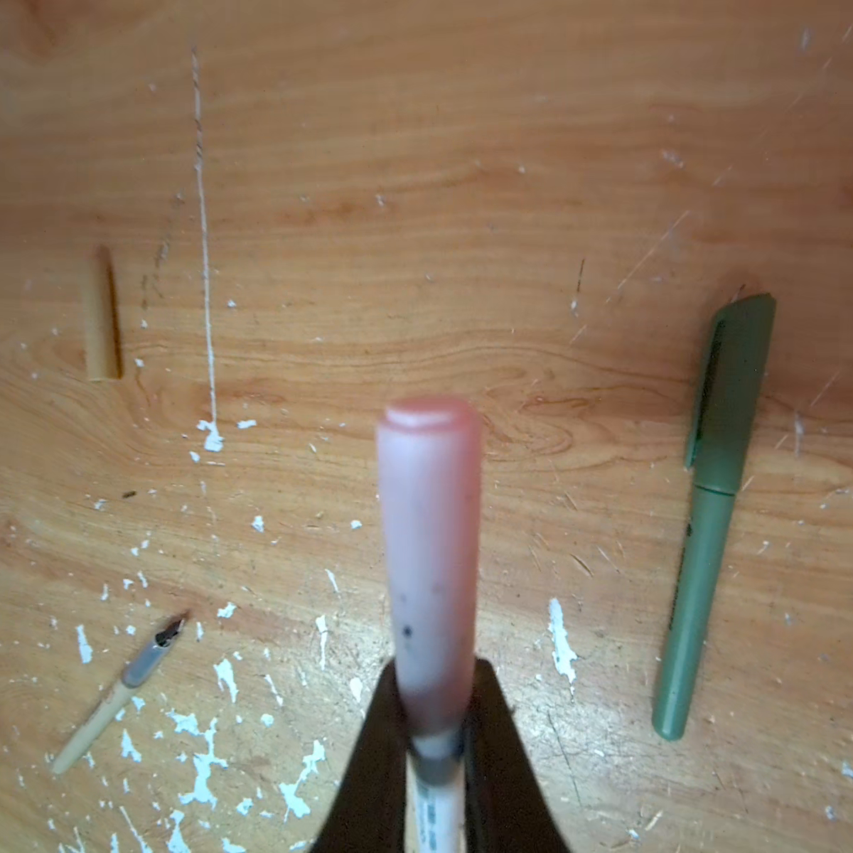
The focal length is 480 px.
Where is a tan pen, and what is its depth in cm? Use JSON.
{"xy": [137, 670], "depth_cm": 23.5}
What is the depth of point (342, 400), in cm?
20.4
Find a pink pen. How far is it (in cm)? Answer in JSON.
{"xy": [426, 428], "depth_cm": 5.3}
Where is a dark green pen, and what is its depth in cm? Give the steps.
Location: (739, 342)
Edges: (658, 733), (747, 297)
Span in the image = √((747 − 658)² + (733 − 297)²) = 445 px
True span ≈ 13.6 cm
Distance = focal length × true span / span in the image = 480 × 13.6 / 445 = 14.7 cm
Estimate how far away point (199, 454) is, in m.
0.231
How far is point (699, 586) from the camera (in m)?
0.153
